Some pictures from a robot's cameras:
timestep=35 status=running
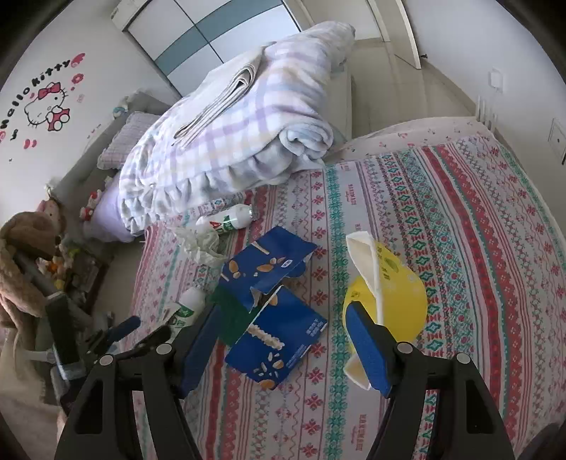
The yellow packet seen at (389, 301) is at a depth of 13.6 cm.
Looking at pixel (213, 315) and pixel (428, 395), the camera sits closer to pixel (213, 315).
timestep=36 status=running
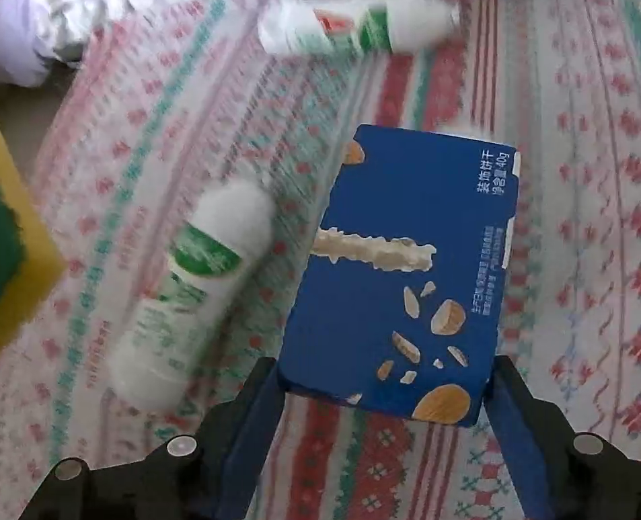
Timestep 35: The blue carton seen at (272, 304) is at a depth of 19.2 cm.
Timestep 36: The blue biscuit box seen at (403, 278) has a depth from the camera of 11.1 cm.
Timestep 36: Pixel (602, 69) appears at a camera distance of 17.0 cm.
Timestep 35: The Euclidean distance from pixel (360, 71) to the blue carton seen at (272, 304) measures 198.5 cm.
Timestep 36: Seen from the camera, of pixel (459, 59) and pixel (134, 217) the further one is pixel (134, 217).
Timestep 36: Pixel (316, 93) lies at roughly 22.0 cm from the camera.
